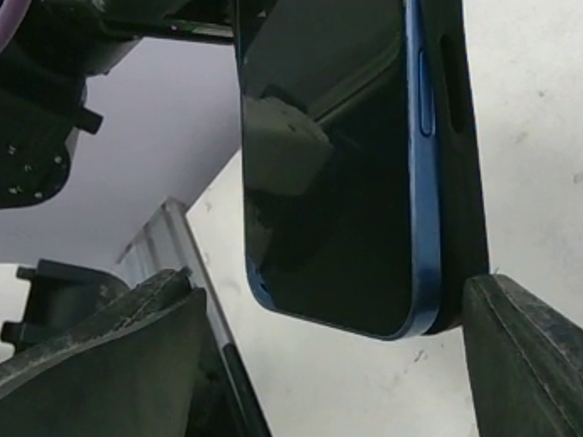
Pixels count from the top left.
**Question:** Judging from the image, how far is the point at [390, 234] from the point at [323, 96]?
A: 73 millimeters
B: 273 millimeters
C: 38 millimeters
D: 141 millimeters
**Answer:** C

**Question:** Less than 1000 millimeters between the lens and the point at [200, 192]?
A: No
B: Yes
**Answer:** B

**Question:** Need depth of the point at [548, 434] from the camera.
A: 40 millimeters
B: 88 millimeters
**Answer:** B

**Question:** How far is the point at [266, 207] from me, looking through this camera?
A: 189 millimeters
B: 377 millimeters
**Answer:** A

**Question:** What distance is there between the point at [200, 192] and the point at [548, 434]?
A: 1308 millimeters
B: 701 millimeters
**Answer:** B

